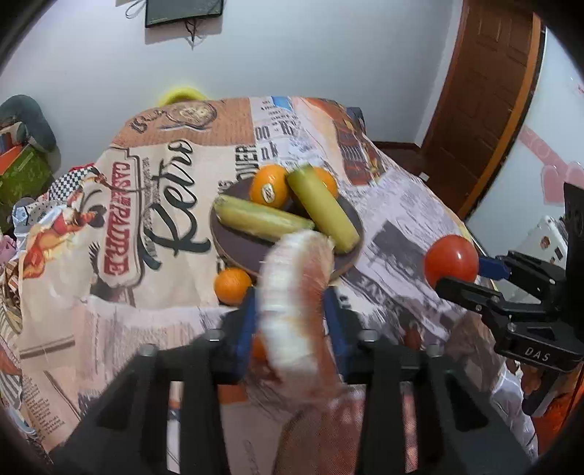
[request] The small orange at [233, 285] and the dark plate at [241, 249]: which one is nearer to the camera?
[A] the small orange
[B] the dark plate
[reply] A
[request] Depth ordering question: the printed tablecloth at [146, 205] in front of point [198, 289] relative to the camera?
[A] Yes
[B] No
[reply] B
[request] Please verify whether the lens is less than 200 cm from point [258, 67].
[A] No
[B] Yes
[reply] B
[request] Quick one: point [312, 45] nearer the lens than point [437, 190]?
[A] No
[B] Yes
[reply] B
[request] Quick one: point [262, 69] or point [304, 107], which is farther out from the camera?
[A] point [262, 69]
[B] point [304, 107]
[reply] A
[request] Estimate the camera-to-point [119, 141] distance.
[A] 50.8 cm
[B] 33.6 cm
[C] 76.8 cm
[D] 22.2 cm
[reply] B
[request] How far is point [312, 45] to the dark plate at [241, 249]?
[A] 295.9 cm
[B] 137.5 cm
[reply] B
